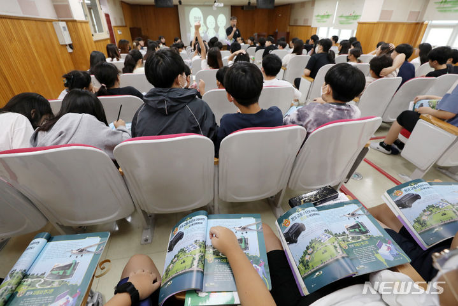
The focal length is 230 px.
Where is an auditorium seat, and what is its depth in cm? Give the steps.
Location: (168, 172)
Endpoints: (120, 166), (213, 176)
Apparent size = sqrt((213 - 120)^2 + (176 - 166)^2) = 94 px
Actual size: about 42.9 cm
Depth = focal length * actual size / apparent size = 230 * 42.9 / 94 = 105.0 cm
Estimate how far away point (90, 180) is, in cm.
103.5
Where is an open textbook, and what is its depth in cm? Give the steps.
Location: (335, 243)
Endpoints: (280, 240), (405, 254)
Apparent size = sqrt((405 - 280)^2 + (254 - 240)^2) = 126 px
Actual size: about 38.9 cm
Depth = focal length * actual size / apparent size = 230 * 38.9 / 126 = 71.0 cm
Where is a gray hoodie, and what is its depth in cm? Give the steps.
Location: (81, 133)
Endpoints: (34, 132), (129, 134)
Apparent size = sqrt((129 - 34)^2 + (134 - 132)^2) = 95 px
Actual size: about 45.7 cm
Depth = focal length * actual size / apparent size = 230 * 45.7 / 95 = 110.6 cm
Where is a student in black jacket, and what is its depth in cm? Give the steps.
Location: (171, 101)
Endpoints: (152, 55), (185, 132)
Apparent size = sqrt((185 - 152)^2 + (132 - 55)^2) = 84 px
Actual size: about 43.7 cm
Depth = focal length * actual size / apparent size = 230 * 43.7 / 84 = 119.7 cm
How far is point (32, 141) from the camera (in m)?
1.139
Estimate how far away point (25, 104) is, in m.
1.250
